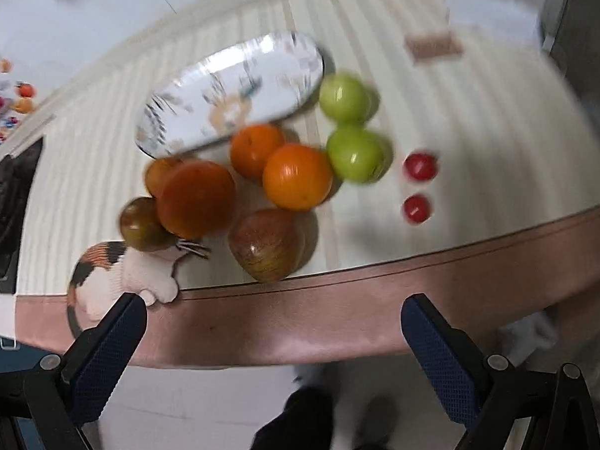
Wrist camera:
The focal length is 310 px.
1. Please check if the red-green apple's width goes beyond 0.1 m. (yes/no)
No.
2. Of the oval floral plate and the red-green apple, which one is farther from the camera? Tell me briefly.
Looks like the oval floral plate.
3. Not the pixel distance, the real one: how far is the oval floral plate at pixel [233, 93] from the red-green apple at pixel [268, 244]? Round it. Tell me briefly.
Somewhere around 0.24 m.
